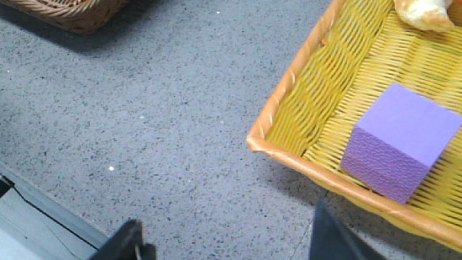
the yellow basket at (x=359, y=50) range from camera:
0.432 m.
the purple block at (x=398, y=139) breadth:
0.059 m.
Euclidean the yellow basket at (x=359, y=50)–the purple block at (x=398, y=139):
0.159 m.
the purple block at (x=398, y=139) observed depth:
0.302 m.
